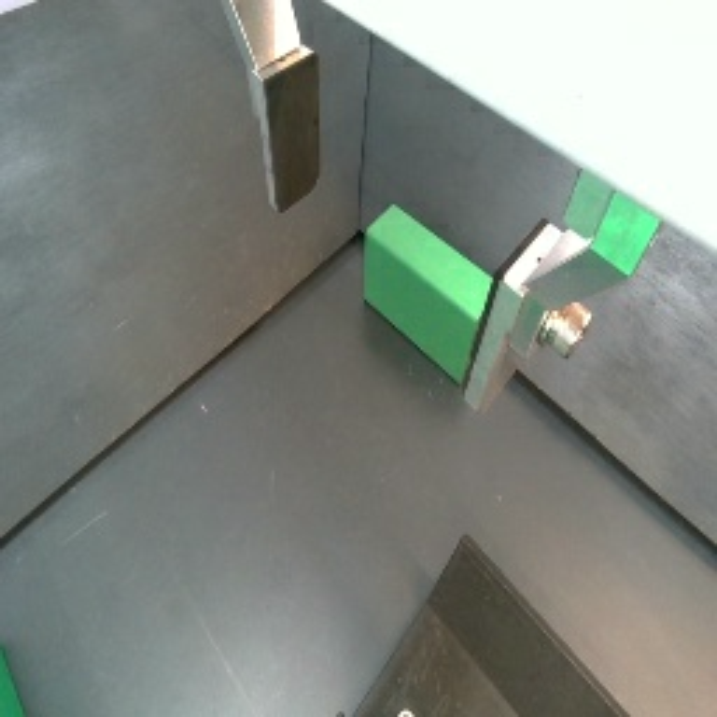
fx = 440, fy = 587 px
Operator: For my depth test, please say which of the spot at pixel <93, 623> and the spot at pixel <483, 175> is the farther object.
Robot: The spot at pixel <483, 175>
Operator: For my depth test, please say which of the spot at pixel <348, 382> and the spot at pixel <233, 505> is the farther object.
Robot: The spot at pixel <348, 382>
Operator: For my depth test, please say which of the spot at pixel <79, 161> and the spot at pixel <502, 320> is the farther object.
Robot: The spot at pixel <79, 161>
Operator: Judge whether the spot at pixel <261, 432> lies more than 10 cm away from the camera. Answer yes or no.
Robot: Yes
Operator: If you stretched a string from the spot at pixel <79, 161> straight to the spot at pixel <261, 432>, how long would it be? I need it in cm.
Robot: ~18.4 cm
